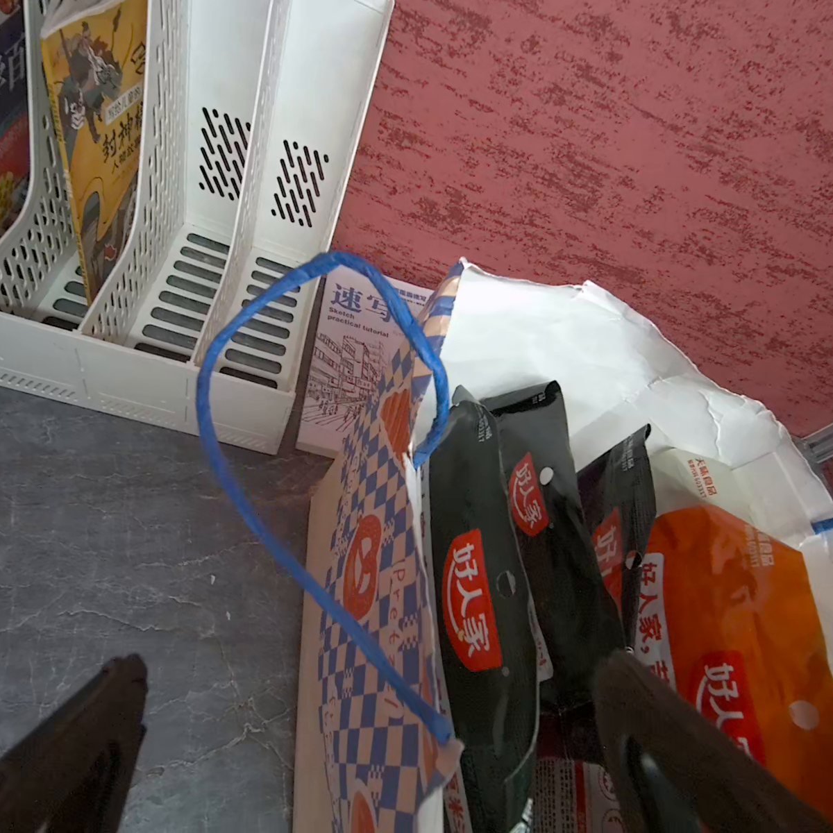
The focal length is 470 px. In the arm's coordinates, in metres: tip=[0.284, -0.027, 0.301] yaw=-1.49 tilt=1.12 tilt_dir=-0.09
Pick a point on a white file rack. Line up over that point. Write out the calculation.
White file rack: at (114, 348)
Where the gripper would land: (231, 744)
Offset right in the image ≈ -0.130 m
Offset up in the image ≈ 0.220 m
Image right, in the arm's axes = (cos(yaw), sin(yaw)) = (cos(-1.49), sin(-1.49)) = (0.081, -0.997)
Image up, in the arm's axes = (-sin(yaw), cos(yaw)) = (0.997, 0.081)
Move = offset right · image right + offset up · image up = -0.130 · (0.081, -0.997) + 0.220 · (0.997, 0.081) = (0.209, 0.147) m
Goal = tip + move = (0.284, -0.027) + (0.209, 0.147) = (0.493, 0.120) m
Distance to move = √(0.209² + 0.147²) = 0.256 m
Lined up to begin with (within 0.02 m)? 0.256 ≥ 0.02, so no
